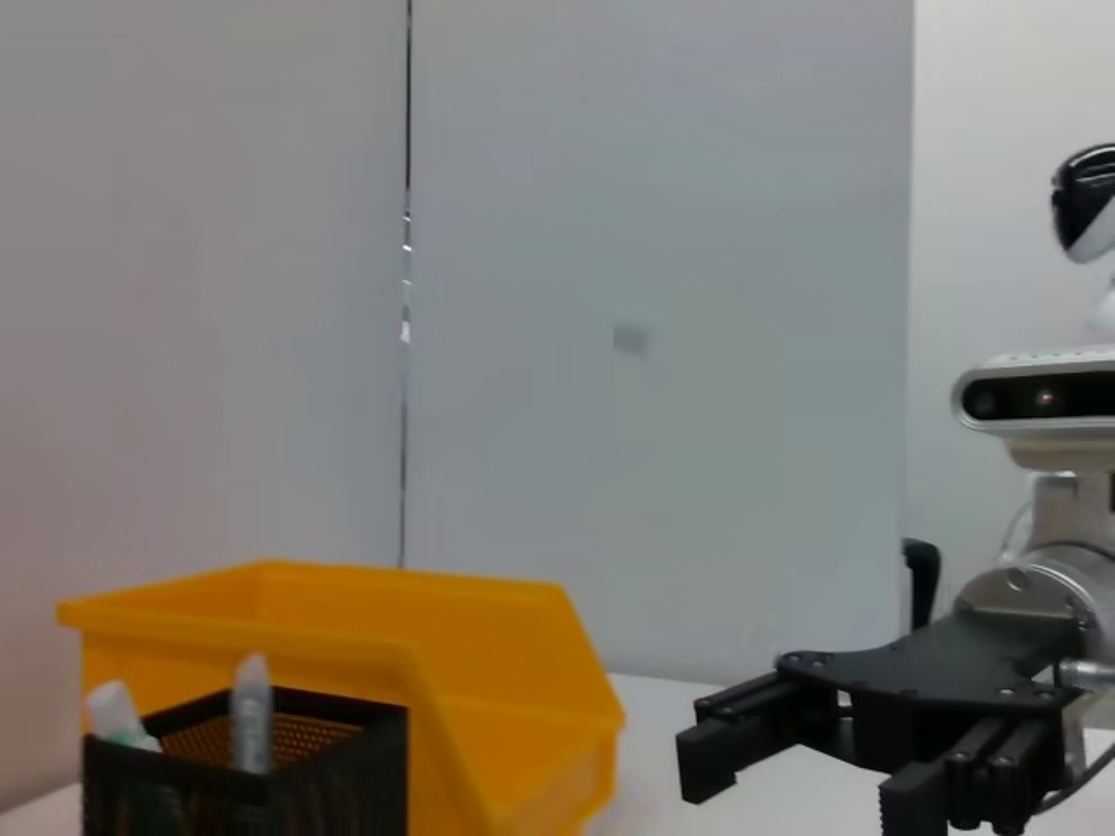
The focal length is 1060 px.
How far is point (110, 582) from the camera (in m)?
0.63
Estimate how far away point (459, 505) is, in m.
0.90
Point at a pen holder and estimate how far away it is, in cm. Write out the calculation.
Location: (335, 782)
Edge pixels: (84, 761), (406, 761)
Size in the image = 406 - 84 = 322 px
Real size ≈ 9.6 cm
Depth = focal length · real size / size in the image = 1060 · 9.6 / 322 = 31.6 cm
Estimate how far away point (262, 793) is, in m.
0.29
